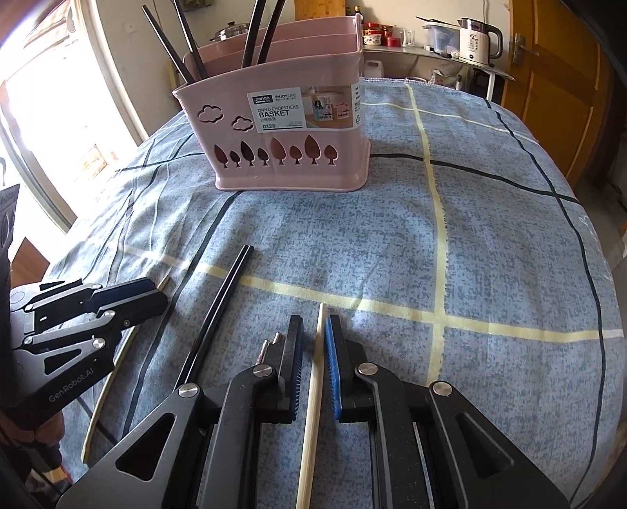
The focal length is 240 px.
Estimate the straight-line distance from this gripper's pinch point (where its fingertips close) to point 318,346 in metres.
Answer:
0.013

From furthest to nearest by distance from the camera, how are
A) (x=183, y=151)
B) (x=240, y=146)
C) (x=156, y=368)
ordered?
1. (x=183, y=151)
2. (x=240, y=146)
3. (x=156, y=368)

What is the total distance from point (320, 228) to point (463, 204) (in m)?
0.116

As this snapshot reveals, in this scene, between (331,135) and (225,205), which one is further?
(225,205)

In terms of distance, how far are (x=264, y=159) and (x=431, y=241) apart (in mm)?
144

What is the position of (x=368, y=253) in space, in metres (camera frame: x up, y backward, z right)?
(0.006, -0.148, 0.035)

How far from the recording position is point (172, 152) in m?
0.297

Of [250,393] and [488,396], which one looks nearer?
[250,393]

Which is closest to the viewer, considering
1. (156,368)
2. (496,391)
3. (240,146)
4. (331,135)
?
(496,391)

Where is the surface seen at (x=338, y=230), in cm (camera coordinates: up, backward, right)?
(2.2, -16.3, 1.8)

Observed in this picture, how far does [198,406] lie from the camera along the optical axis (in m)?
0.056

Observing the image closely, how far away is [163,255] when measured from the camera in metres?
0.176

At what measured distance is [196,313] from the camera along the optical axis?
0.143 m

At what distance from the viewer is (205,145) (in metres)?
0.181

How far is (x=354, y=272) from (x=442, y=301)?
0.056 metres

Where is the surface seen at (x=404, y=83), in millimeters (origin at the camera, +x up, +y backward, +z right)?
(347, -344, 179)

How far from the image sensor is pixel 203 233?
183mm

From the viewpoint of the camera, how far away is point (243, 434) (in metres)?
0.046

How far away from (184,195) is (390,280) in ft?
0.692

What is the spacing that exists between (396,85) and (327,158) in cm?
33.4

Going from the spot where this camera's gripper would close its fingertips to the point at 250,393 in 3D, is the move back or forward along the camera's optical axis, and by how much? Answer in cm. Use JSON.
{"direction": "back", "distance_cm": 6.7}

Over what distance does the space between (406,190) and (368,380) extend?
0.155m

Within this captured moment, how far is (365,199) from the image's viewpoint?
175 mm

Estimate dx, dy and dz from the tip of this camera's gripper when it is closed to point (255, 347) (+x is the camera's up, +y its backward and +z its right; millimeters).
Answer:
(-11, 3, -33)

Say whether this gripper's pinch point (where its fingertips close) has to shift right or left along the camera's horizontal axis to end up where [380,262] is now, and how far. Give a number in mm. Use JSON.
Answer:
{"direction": "right", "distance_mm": 41}

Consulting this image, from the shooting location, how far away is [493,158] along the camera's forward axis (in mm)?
192

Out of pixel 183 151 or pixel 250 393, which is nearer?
pixel 250 393
